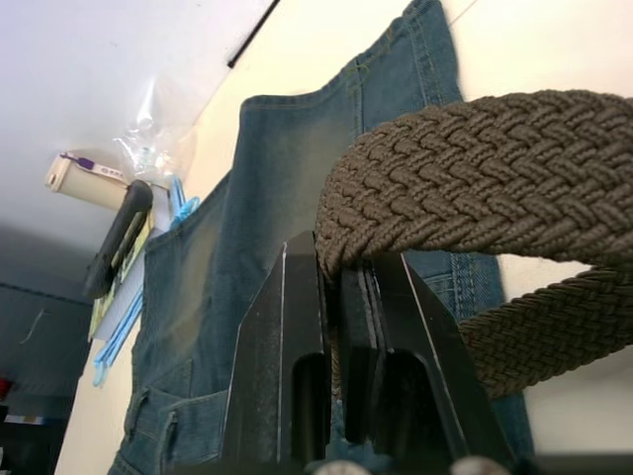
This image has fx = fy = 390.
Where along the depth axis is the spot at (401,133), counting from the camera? about 6.8 centimeters
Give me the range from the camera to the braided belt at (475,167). about 6.1 centimeters
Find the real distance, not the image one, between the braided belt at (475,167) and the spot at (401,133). about 1.4 centimeters
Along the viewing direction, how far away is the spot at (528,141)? about 6.0 centimeters
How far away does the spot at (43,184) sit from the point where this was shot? about 84.1 centimeters
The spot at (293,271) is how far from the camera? about 7.0 centimeters
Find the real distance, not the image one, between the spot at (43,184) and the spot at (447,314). about 99.5 centimeters
